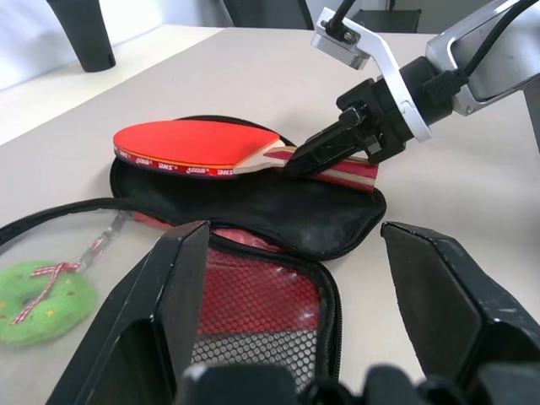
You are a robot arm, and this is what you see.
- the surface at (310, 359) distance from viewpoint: 18.3 cm
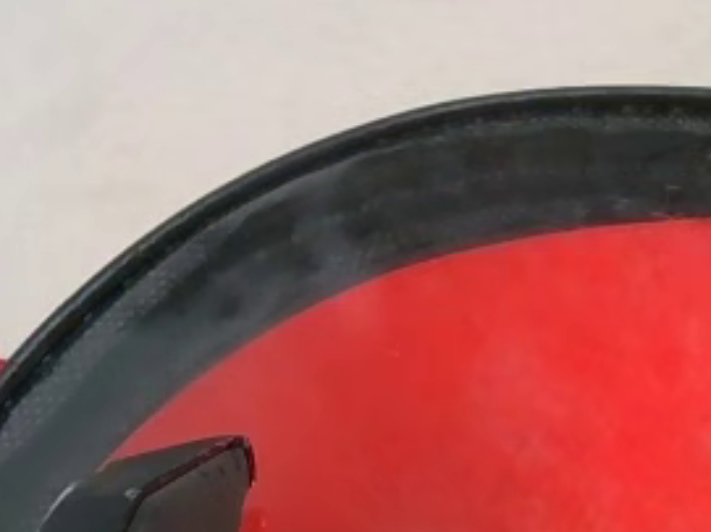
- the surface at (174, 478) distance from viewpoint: 8.8 cm
